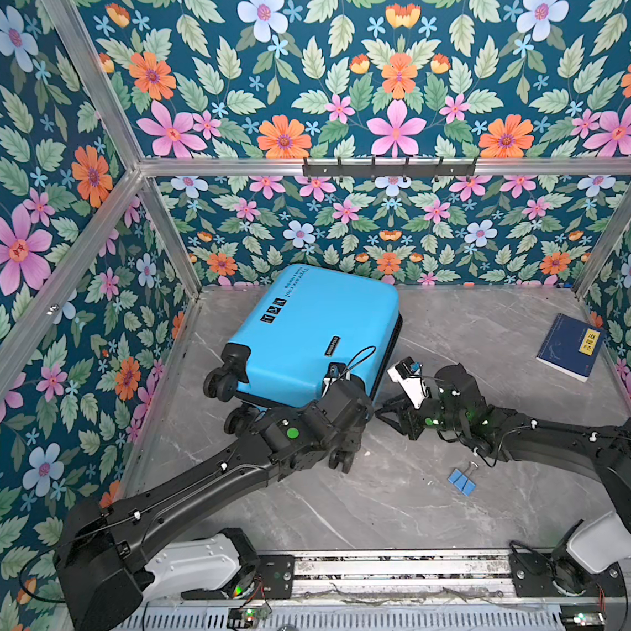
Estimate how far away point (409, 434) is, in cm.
75.4
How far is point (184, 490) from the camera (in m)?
0.447
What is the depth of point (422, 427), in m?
0.769
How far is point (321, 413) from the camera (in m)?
0.573
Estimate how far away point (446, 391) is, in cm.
68.5
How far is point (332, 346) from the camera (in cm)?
81.3
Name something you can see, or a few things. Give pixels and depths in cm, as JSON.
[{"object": "blue binder clip", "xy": [463, 481], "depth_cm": 84.7}]
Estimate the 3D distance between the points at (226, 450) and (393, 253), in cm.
80.5
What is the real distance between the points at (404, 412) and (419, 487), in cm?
22.0
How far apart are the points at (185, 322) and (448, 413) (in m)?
0.853
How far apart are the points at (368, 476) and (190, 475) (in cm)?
48.4
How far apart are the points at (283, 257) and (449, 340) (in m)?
0.528
